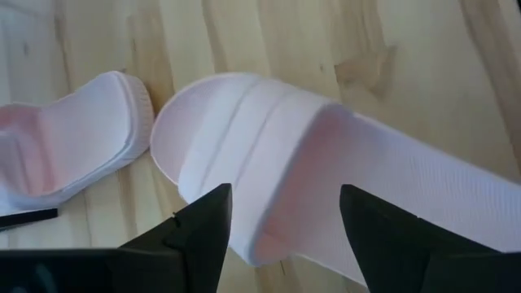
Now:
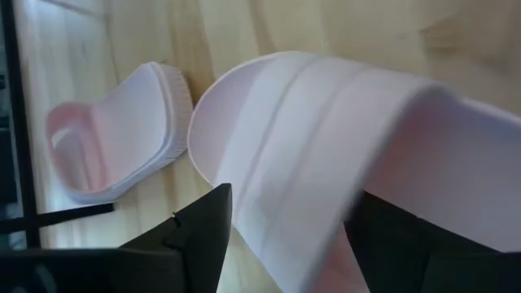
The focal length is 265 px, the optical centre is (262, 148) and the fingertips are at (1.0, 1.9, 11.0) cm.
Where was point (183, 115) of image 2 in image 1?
[144, 120]
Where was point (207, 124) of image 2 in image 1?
[169, 128]
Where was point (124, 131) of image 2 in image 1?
[79, 134]
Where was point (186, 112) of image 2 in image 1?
[147, 118]
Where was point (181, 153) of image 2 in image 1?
[140, 155]
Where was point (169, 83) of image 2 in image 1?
[133, 91]
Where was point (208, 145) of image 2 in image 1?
[171, 146]
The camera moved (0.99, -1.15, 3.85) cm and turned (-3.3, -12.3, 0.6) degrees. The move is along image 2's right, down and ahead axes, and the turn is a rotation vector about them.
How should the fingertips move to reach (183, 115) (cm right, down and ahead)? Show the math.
In image 1: (144, 120)
Lens distortion: small
Without the rotation = (144, 120) rotated by (3.3, 12.3, -0.6) degrees = (206, 108)
Disparity in x = 206 - 183 = 23 px
Pixels from centre = 206 - 262 = -56 px
Depth = (focal length × move right - pixels from centre × move ahead) / disparity = (265 × 0.99 - (-56) × 3.85) / 23 = (262.35 - (-215.6)) / 23 = 477.95 / 23 = 20.8 cm
Right of the camera = (x - centre x) × depth / focal length = (183 - 262) × 20.8 / 265 = -6.2 cm
Down from the camera = (y - centre y) × depth / focal length = (115 - 148) × 20.8 / 265 = -2.6 cm
Offset = (right, down, depth) - fingertips = (-6.2, -2.6, 20.8) - (1.0, 1.9, 11.0) = (-7.2, -4.5, 9.8) cm
Between the fingers? no
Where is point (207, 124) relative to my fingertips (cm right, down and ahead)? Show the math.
In image 1: (169, 128)
Lens distortion: small
Without the rotation = (169, 128) rotated by (3.3, 12.3, -0.6) degrees = (229, 115)
Disparity in x = 229 - 207 = 22 px
Pixels from centre = 229 - 262 = -33 px
Depth = (focal length × move right - pixels from centre × move ahead) / disparity = (265 × 0.99 - (-33) × 3.85) / 22 = (262.35 - (-127.05)) / 22 = 389.4 / 22 = 17.7 cm
Right of the camera = (x - centre x) × depth / focal length = (207 - 262) × 17.7 / 265 = -3.7 cm
Down from the camera = (y - centre y) × depth / focal length = (124 - 148) × 17.7 / 265 = -1.6 cm
Offset = (right, down, depth) - fingertips = (-3.7, -1.6, 17.7) - (1.0, 1.9, 11.0) = (-4.7, -3.5, 6.7) cm
Between the fingers? no
